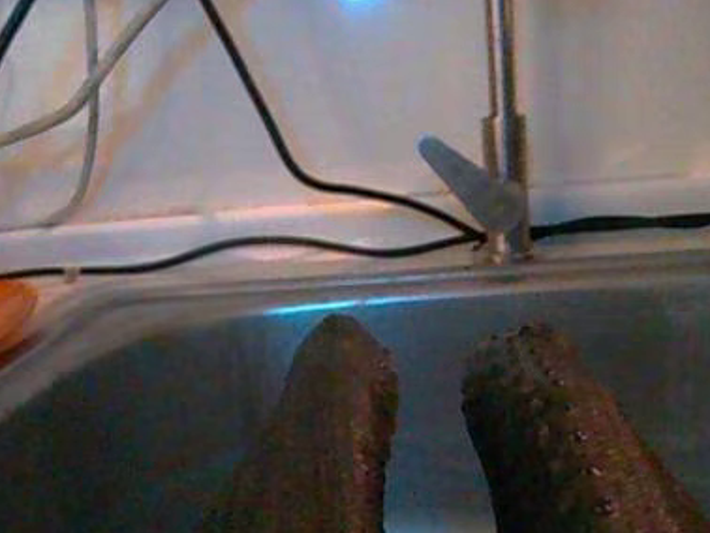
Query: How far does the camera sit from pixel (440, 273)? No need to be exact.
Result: 18 inches
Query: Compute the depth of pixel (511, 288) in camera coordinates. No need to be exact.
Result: 17 inches
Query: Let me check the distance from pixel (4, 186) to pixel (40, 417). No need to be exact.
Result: 10 inches
